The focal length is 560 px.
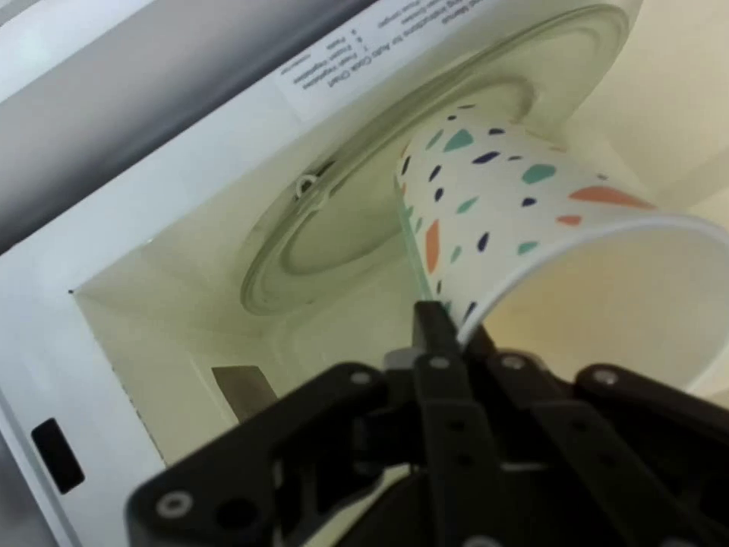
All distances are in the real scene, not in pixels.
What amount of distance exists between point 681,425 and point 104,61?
19.9 centimetres

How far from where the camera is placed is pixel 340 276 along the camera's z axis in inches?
17.79

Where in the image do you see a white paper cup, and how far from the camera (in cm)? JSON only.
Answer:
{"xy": [495, 191], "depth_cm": 17.2}

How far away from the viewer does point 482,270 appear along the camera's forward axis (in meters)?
0.152

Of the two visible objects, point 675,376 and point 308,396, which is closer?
point 308,396

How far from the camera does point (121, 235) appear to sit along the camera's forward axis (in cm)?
21.6

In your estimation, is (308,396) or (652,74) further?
(652,74)

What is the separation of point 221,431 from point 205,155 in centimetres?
13.2

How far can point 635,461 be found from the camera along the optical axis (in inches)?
3.56

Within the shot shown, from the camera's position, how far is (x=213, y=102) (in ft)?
0.777

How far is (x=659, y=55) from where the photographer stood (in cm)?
34.2

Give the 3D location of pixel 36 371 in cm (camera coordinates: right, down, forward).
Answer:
(-12.5, 3.7, 20.6)

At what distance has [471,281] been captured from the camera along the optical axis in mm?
153

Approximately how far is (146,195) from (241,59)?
6.9 cm

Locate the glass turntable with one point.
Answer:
(336,251)

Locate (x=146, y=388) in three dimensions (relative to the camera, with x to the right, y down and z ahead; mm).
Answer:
(-88, 46, 221)

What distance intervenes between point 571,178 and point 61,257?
0.187 m

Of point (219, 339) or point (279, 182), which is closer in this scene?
point (279, 182)

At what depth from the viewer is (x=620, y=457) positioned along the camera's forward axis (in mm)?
91
